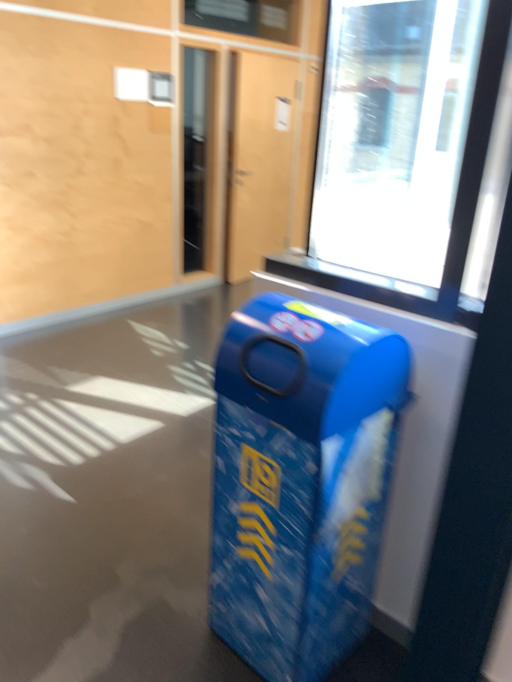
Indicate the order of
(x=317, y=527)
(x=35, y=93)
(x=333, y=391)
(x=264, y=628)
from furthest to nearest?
(x=35, y=93), (x=264, y=628), (x=317, y=527), (x=333, y=391)

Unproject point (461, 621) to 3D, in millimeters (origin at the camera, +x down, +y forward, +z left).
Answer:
(635, 1251, -456)

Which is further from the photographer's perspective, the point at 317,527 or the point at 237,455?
the point at 237,455

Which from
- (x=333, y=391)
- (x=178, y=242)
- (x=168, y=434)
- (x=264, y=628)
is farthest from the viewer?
(x=178, y=242)

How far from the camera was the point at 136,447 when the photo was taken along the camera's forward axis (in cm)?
275

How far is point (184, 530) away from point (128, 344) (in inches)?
76.3

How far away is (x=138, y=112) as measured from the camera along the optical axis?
431 centimetres

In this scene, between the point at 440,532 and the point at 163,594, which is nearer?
the point at 440,532

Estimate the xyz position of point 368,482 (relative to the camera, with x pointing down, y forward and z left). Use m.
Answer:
(0.38, 1.44, -0.29)

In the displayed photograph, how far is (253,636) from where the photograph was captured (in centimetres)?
163

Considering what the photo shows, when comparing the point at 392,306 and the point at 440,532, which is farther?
the point at 392,306

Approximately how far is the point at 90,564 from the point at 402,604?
109cm

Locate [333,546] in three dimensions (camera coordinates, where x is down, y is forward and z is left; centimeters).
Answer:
(54, 144, -20)

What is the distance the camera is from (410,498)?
1.61 m

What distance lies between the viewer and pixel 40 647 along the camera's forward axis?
1717 millimetres

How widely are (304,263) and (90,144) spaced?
9.55 ft

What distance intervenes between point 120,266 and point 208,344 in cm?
111

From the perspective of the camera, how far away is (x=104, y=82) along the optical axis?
4043mm

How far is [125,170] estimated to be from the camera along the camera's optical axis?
172 inches

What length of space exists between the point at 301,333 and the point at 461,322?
39cm

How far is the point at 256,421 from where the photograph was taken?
141 cm

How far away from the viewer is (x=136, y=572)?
202 centimetres

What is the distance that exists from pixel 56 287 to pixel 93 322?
0.37 m
